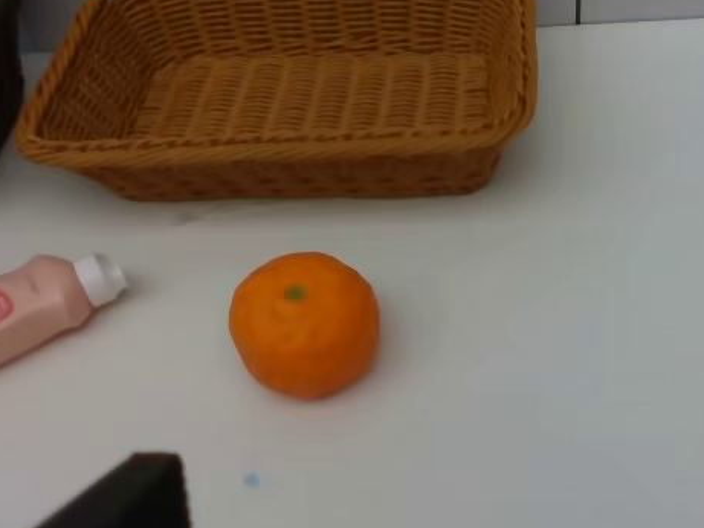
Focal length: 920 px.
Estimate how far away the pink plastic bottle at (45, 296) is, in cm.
47.7
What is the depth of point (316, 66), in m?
0.650
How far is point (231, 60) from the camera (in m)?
0.658
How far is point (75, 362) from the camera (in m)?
0.486
